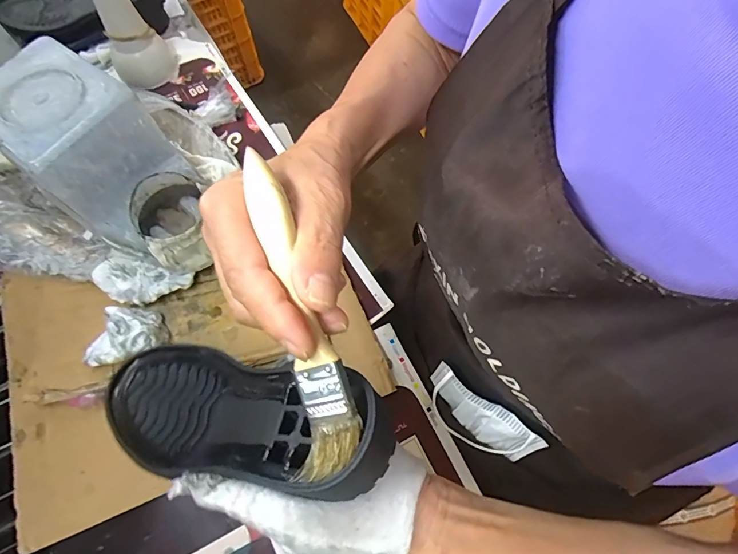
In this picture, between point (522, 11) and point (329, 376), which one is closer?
point (329, 376)

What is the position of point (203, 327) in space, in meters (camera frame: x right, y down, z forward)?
(-0.151, 0.046, 0.378)

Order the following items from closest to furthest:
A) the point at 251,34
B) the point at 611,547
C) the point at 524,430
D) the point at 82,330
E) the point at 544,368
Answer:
1. the point at 544,368
2. the point at 611,547
3. the point at 524,430
4. the point at 82,330
5. the point at 251,34

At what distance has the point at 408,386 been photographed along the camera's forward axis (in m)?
0.374

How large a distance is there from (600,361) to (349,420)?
10.7 centimetres

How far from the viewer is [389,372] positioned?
0.376 metres

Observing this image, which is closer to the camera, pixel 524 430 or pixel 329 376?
pixel 329 376

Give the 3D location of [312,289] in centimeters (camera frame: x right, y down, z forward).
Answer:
(-2.2, 0.5, 16.2)

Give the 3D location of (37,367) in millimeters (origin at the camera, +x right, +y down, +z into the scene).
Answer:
(-292, 80, 366)

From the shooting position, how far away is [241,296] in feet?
0.559

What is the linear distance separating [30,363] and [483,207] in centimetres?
41.2

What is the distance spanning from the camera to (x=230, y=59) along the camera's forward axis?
54.69 inches

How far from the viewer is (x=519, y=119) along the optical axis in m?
0.195

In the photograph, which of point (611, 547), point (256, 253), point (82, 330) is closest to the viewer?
point (256, 253)

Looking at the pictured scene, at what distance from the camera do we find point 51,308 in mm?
394

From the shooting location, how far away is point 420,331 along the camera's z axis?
38.7cm

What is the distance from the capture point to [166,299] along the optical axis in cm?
38.9

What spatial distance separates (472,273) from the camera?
20.0 cm

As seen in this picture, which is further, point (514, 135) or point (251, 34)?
point (251, 34)

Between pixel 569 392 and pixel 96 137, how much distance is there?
36.7 cm

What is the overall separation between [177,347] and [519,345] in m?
0.228

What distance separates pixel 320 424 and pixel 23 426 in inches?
13.44

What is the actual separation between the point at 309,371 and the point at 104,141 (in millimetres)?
280
